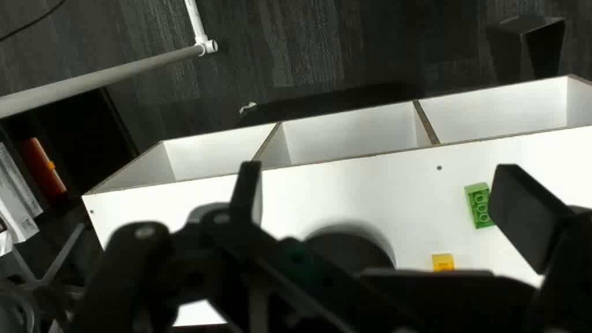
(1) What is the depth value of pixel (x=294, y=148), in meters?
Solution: Depth: 1.033 m.
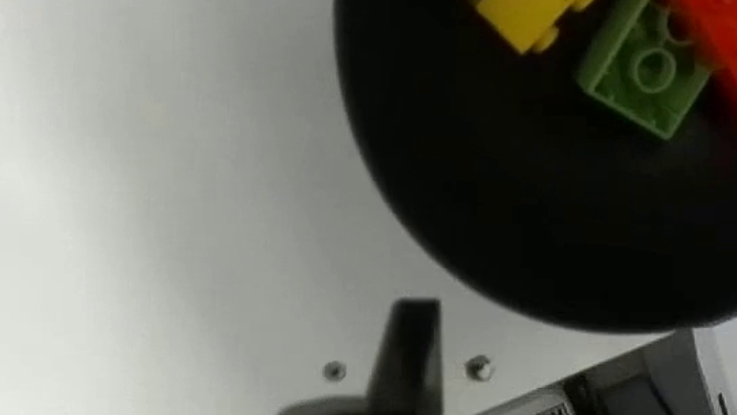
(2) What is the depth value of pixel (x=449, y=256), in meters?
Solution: Depth: 0.265 m.
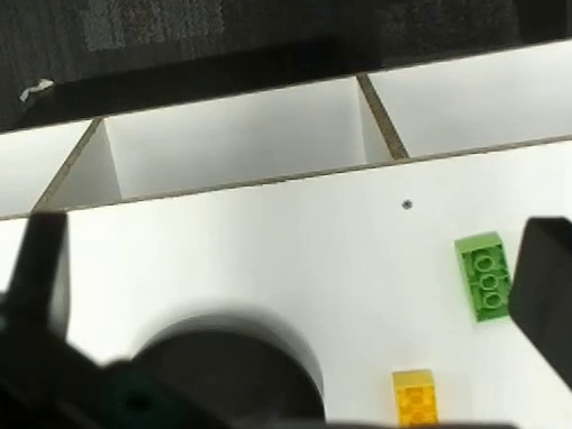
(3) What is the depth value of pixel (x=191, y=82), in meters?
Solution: Depth: 1.542 m.
